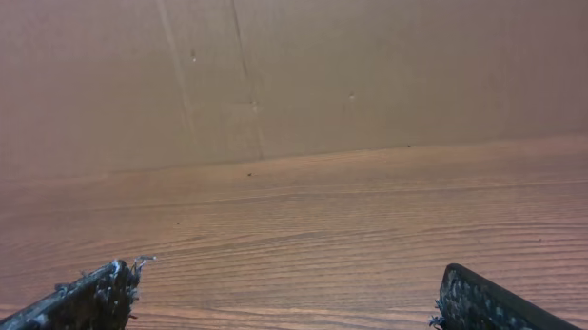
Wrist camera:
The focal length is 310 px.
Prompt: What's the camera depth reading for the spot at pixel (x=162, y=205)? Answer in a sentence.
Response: The spot at pixel (x=162, y=205) is at a depth of 54.2 cm.

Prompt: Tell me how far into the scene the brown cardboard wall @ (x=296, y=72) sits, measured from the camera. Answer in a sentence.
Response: From the look of it, the brown cardboard wall @ (x=296, y=72) is 58.1 cm from the camera.

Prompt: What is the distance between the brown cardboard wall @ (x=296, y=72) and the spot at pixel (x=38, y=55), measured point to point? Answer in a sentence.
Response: Between the brown cardboard wall @ (x=296, y=72) and the spot at pixel (x=38, y=55), the distance is 53.9 cm.

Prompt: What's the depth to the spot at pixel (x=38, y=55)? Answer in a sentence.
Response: From where the picture was taken, the spot at pixel (x=38, y=55) is about 63.0 cm away.

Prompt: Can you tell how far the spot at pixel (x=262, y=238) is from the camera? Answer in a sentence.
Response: From where the picture was taken, the spot at pixel (x=262, y=238) is about 41.7 cm away.

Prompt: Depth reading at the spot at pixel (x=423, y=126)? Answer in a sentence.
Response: Looking through the camera, the spot at pixel (x=423, y=126) is about 59.1 cm away.

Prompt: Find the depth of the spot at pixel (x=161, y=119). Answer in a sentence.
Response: Along the camera's viewing axis, the spot at pixel (x=161, y=119) is 65.5 cm out.

